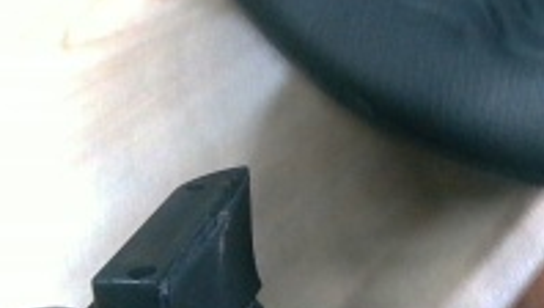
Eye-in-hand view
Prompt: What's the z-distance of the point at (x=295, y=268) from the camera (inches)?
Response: 5.3 inches

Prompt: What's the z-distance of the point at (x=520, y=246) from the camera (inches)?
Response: 5.3 inches

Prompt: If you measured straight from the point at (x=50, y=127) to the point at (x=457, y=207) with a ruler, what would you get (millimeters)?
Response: 100 millimeters

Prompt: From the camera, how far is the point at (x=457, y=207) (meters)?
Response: 0.140 meters

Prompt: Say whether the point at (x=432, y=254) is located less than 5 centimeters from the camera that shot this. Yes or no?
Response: no

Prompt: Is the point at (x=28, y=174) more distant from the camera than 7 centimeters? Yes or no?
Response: yes

